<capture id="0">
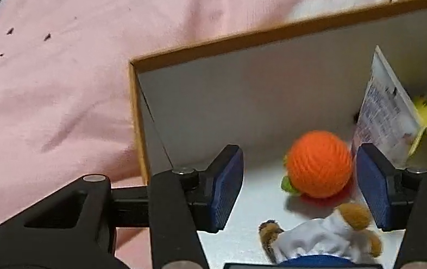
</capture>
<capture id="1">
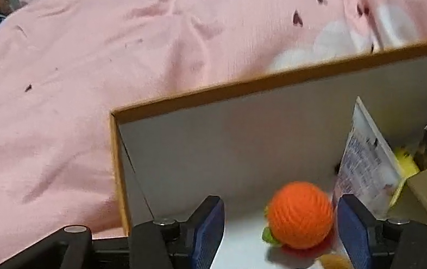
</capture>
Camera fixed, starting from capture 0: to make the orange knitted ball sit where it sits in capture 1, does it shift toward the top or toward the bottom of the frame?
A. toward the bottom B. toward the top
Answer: A
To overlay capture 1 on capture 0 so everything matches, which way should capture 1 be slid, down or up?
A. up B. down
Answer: A
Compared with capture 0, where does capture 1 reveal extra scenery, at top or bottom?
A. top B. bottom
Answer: A
